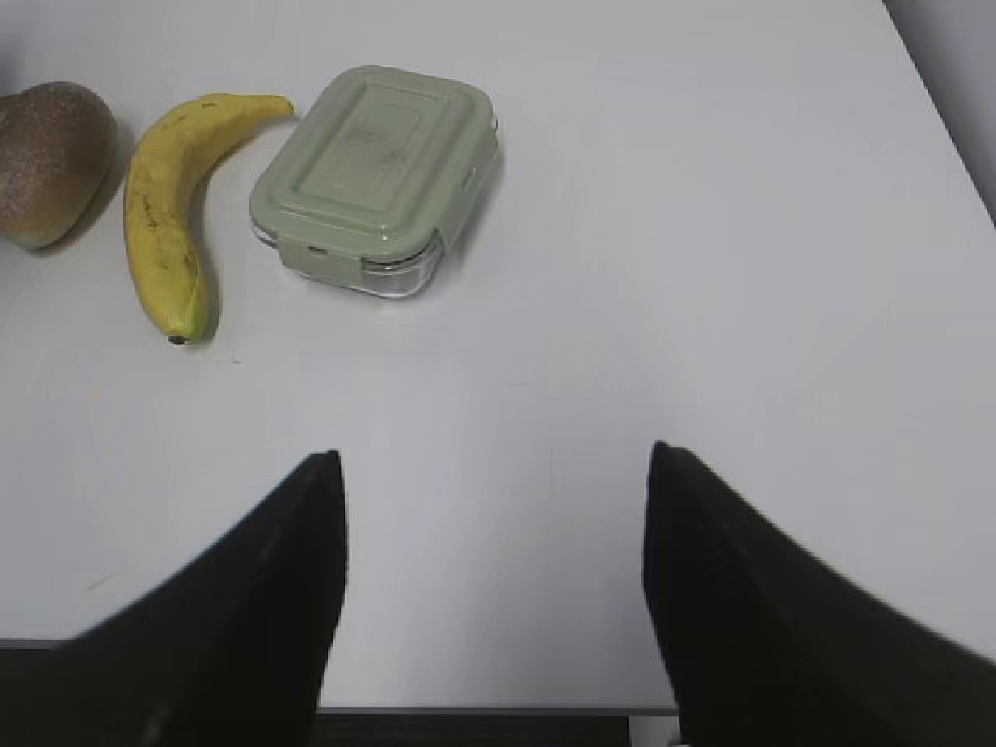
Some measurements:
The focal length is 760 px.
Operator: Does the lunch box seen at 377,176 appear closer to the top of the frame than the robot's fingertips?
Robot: Yes.
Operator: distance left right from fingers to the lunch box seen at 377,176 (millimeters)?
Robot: 56 millimeters left.
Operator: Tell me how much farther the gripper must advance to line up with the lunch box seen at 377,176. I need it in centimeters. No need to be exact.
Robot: 30 centimeters.
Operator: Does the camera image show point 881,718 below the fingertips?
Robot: Yes.
